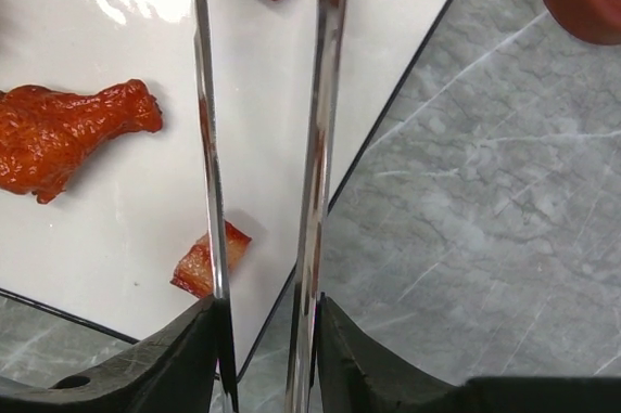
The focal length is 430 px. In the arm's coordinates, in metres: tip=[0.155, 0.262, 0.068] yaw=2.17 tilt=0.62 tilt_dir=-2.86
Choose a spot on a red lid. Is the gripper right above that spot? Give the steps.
Red lid: at (591, 16)
Going straight down, the gripper lands at: (249, 264)
Error right in the picture ≈ 0.164 m
Error up in the picture ≈ 0.109 m
Picture right, in the arm's axes = (cos(yaw), sin(yaw)) = (cos(2.17), sin(2.17)) = (-0.564, 0.826)
Picture up, in the arm's axes = (-sin(yaw), cos(yaw)) = (-0.826, -0.564)
Move = error right × picture right + error up × picture up = 0.164 × (-0.564, 0.826) + 0.109 × (-0.826, -0.564) = (-0.183, 0.074) m
New position = tip + move = (0.155, 0.262) + (-0.183, 0.074) = (-0.028, 0.336) m
Length of the move = √((-0.183)² + 0.074²) = 0.197 m
Lined up (within 0.02 m)? 0.197 ≥ 0.02, so no
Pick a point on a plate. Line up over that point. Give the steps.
Plate: at (91, 255)
Going straight down, the gripper lands at: (249, 264)
Error right in the picture ≈ -0.065 m
Error up in the picture ≈ 0.009 m
Picture right, in the arm's axes = (cos(yaw), sin(yaw)) = (cos(2.17), sin(2.17)) = (-0.564, 0.826)
Picture up, in the arm's axes = (-sin(yaw), cos(yaw)) = (-0.826, -0.564)
Move = error right × picture right + error up × picture up = -0.065 × (-0.564, 0.826) + 0.009 × (-0.826, -0.564) = (0.029, -0.059) m
New position = tip + move = (0.155, 0.262) + (0.029, -0.059) = (0.184, 0.203) m
Length of the move = √(0.029² + (-0.059)²) = 0.066 m
Lined up before the move (within 0.02 m)? 0.066 ≥ 0.02, so no
